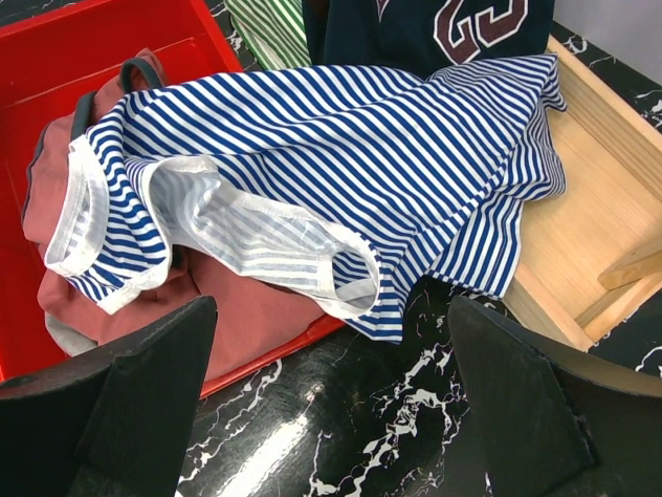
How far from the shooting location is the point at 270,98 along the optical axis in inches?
12.97

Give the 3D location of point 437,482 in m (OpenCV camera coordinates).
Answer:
(0.095, 0.209, 0.359)

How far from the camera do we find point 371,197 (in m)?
0.352

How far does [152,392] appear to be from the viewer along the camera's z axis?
9.8 centimetres

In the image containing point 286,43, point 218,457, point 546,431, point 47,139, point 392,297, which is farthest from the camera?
point 286,43

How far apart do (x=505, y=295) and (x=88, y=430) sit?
39.4 centimetres

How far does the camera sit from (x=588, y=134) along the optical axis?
477mm

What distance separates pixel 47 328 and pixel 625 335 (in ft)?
1.803

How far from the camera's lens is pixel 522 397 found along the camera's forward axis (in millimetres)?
91

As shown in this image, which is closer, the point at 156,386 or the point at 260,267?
the point at 156,386

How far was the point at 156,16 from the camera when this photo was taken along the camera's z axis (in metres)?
0.480

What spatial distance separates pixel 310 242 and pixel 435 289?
0.571 ft

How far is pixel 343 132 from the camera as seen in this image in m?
0.329

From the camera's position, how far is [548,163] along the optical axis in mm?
404

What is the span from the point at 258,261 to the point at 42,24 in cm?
38.2

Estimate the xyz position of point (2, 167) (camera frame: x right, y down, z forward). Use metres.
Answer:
(-0.363, -0.090, 0.454)

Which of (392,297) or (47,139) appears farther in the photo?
(47,139)

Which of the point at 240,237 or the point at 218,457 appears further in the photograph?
the point at 218,457

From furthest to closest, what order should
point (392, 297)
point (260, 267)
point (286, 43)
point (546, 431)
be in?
point (286, 43)
point (392, 297)
point (260, 267)
point (546, 431)

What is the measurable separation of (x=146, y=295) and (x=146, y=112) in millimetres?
141

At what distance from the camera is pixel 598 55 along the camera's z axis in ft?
1.730

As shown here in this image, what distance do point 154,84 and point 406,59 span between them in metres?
0.240

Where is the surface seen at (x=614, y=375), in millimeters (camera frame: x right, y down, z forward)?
(53, 24, 75)
